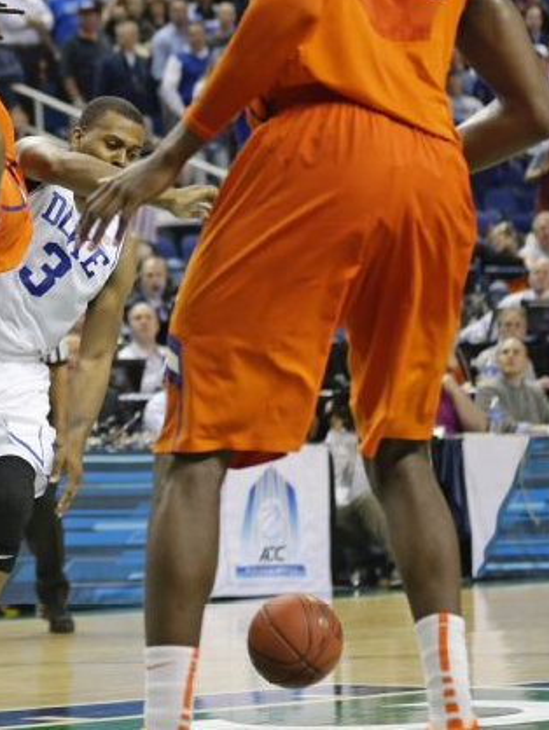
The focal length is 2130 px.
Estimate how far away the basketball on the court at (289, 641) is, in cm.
617.2
